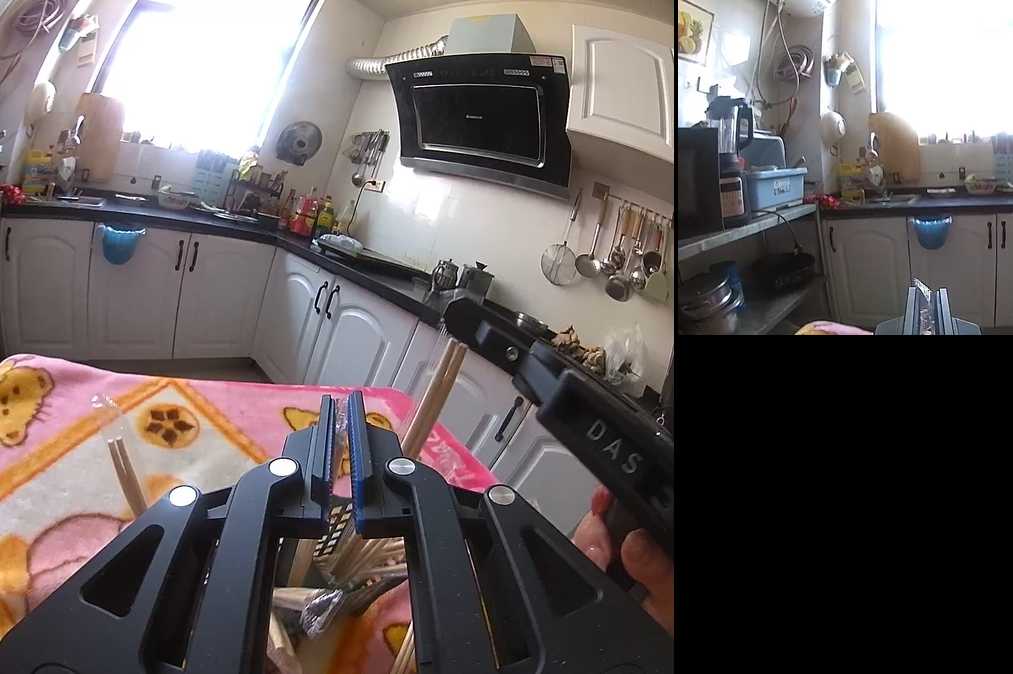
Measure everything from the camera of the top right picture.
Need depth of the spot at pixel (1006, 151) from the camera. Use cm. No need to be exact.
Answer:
I'd estimate 166 cm.
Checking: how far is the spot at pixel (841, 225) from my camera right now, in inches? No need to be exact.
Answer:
Its depth is about 57 in.
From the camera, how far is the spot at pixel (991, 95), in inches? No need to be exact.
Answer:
It's 70 in away.
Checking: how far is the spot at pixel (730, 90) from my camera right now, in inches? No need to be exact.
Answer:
Roughly 56 in.
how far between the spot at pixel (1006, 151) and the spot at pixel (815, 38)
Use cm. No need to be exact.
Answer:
About 140 cm.
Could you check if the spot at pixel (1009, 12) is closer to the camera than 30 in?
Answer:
No.
